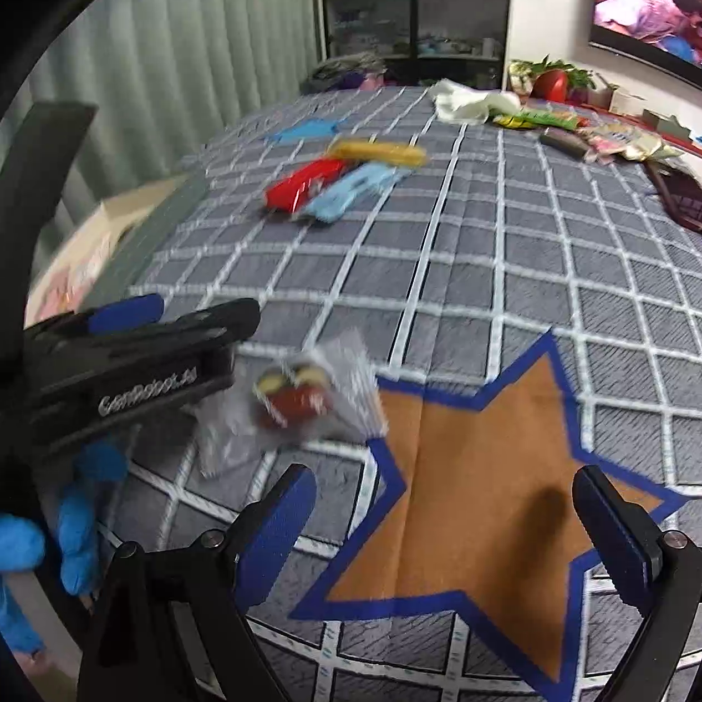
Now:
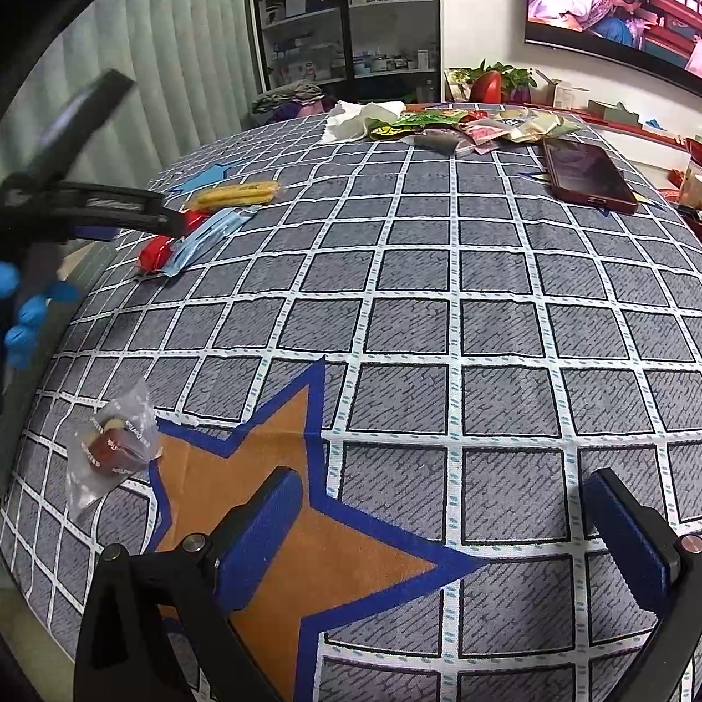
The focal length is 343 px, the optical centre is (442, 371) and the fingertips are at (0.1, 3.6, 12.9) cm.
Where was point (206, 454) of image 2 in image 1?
[451, 409]
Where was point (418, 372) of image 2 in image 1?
[628, 354]
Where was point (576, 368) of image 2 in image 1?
out of view
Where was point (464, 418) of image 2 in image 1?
[666, 393]
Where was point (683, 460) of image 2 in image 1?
out of view
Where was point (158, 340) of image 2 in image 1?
[326, 284]
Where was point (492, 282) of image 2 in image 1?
[656, 290]
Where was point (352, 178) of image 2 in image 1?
[501, 164]
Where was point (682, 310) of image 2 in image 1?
out of view
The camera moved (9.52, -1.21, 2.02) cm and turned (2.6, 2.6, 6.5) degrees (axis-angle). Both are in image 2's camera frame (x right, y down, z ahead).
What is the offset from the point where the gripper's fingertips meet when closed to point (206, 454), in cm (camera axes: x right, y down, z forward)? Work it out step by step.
In image 1: (451, 409)
Lens distortion: too large to triangulate
Depth by eye ≈ 11.3 cm
Right of the camera ≈ -9.7 cm
Down from the camera ≈ 3.4 cm
Offset = (right, down, depth) - fingertips = (-9.7, 3.4, 11.3) - (0.1, 3.6, 12.9) = (-9.8, -0.2, -1.6) cm
Is that point where the fingertips would close? no
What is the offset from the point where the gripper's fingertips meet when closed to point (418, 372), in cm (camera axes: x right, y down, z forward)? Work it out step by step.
In image 1: (628, 354)
Lens distortion: too large to triangulate
Depth by eye ≈ 13.8 cm
Right of the camera = (x - centre x) * depth / focal length = (418 - 442) * 13.8 / 343 = -1.0 cm
Down from the camera = (y - centre y) * depth / focal length = (372 - 371) * 13.8 / 343 = 0.0 cm
Offset = (right, down, depth) - fingertips = (-1.0, 0.0, 13.8) - (0.1, 3.6, 12.9) = (-1.1, -3.6, 0.9) cm
Is that point where the fingertips would close? no
